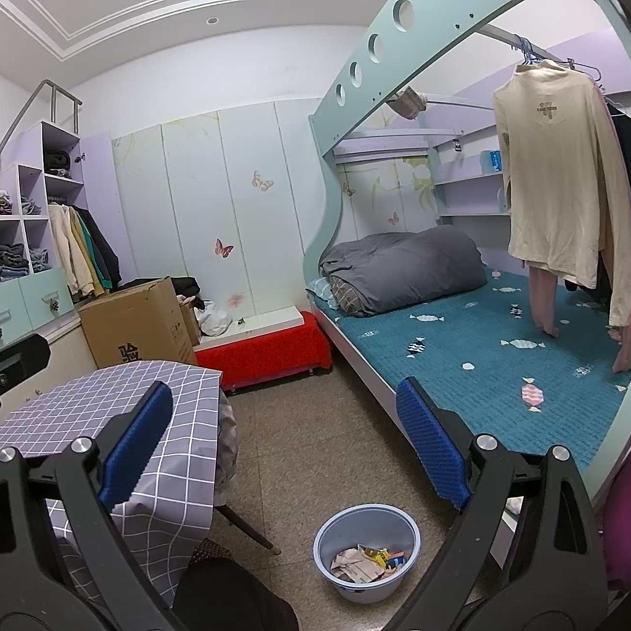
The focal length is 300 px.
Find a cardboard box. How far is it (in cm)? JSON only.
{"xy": [187, 309], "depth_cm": 170.1}
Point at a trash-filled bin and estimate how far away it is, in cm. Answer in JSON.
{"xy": [378, 526], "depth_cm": 60.3}
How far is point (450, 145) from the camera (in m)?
1.74
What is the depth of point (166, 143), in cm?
172.9
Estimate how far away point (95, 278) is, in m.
1.40
